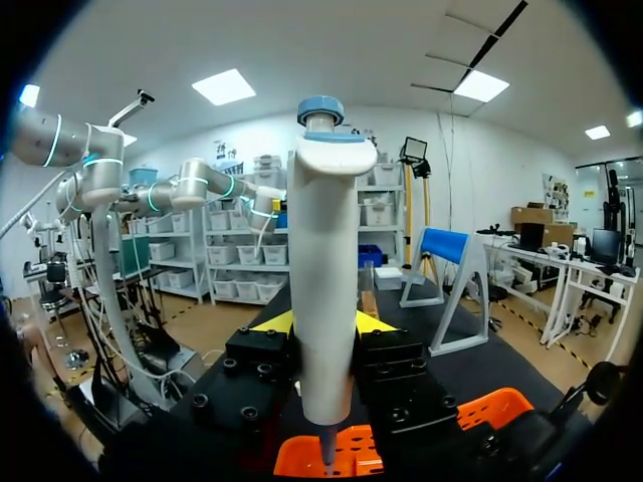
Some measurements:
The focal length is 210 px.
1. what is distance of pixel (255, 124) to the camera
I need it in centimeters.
~271.0 cm
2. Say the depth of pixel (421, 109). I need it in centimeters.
~247.5 cm
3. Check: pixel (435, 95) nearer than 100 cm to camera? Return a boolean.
False
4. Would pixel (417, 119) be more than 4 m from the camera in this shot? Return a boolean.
False
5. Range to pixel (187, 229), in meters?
~2.384 m
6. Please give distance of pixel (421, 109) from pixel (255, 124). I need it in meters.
~2.447 m
